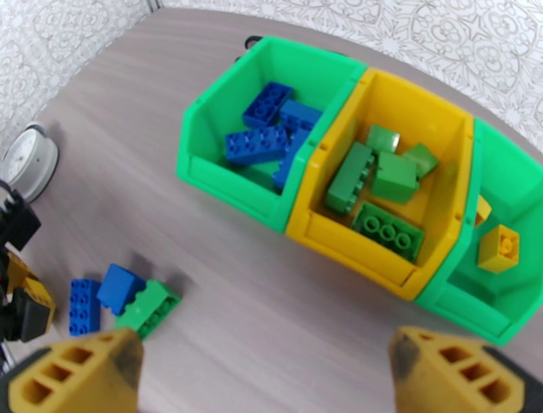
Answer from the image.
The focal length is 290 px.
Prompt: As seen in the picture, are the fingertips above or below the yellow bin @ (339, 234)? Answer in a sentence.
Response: The fingertips appear below the yellow bin @ (339, 234) in the picture.

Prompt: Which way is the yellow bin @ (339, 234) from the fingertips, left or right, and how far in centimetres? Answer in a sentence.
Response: The lateral move that lines the hand up with the yellow bin @ (339, 234) is 5 cm to the right.

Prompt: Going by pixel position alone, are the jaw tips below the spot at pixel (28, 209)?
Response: Yes.

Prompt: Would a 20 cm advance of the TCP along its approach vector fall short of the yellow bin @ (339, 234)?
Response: no

